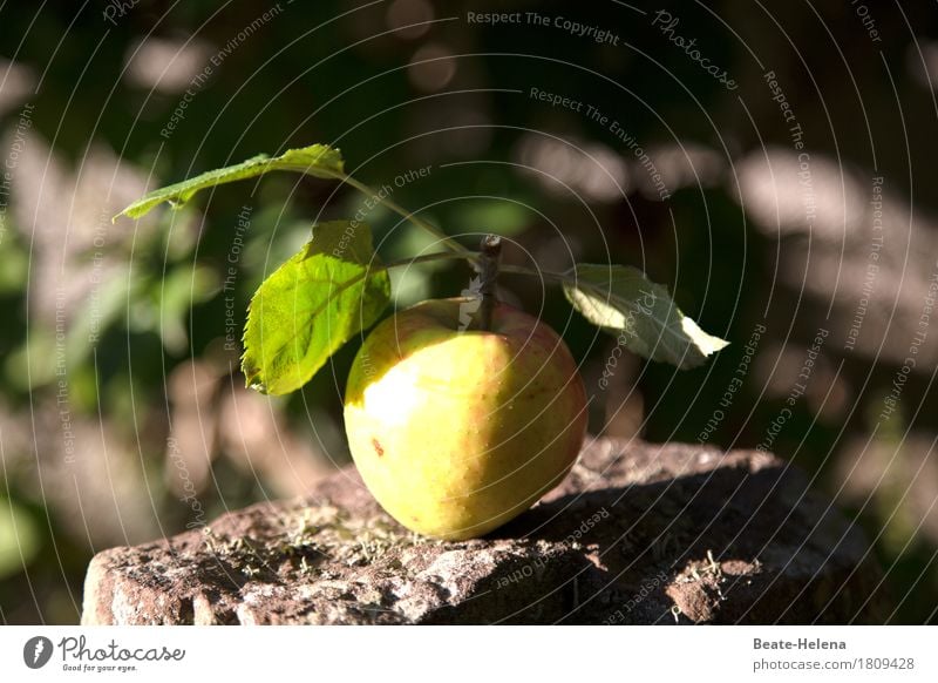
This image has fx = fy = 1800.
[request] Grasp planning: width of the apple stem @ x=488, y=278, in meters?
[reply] 0.006 m
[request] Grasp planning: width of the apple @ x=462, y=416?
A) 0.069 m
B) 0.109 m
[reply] A) 0.069 m
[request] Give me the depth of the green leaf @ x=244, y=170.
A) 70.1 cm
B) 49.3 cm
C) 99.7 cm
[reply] B) 49.3 cm
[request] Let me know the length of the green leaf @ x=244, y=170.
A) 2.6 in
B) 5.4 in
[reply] A) 2.6 in
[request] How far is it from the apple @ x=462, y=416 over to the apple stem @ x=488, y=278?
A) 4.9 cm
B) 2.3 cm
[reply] A) 4.9 cm
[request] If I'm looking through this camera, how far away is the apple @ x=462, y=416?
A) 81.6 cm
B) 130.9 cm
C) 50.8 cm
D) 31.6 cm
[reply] C) 50.8 cm
